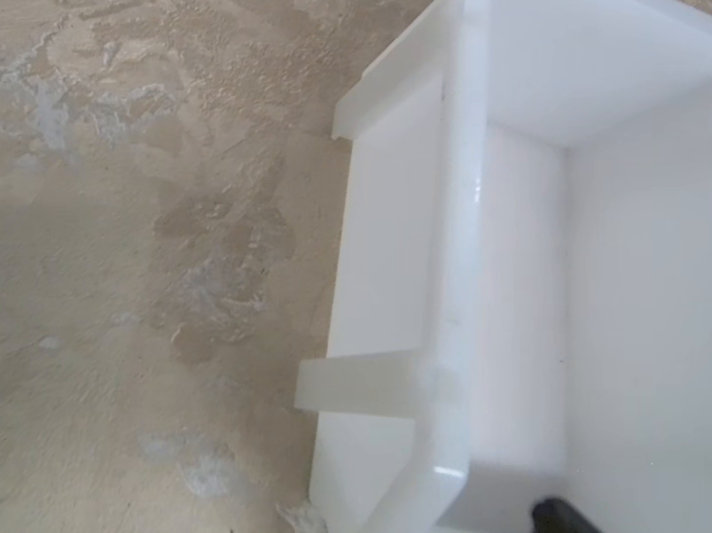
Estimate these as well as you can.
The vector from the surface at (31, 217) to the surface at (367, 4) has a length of 154 millimetres.
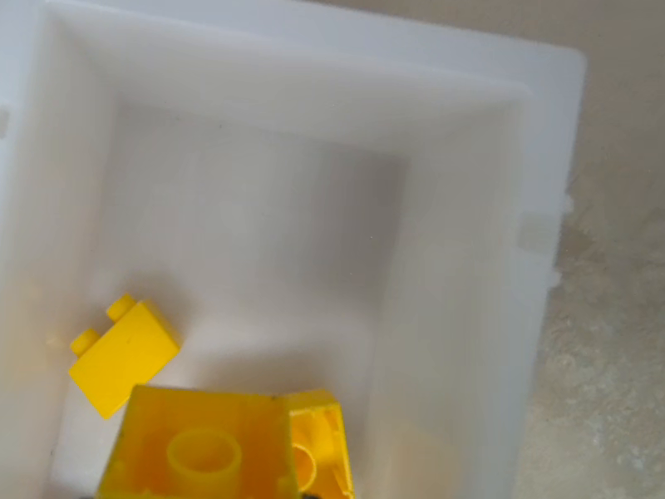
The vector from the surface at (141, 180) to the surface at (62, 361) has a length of 61 millimetres.
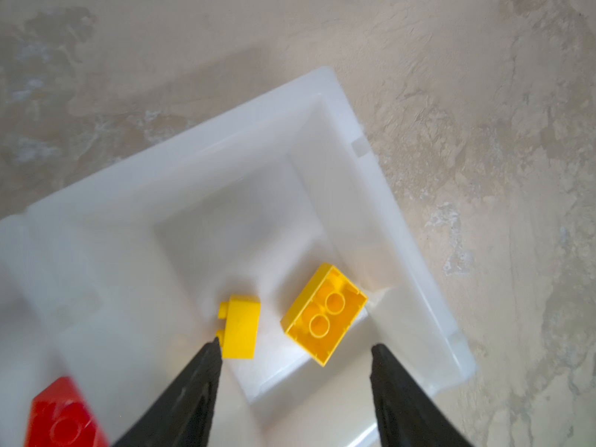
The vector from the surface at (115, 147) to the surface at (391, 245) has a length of 167 millimetres.
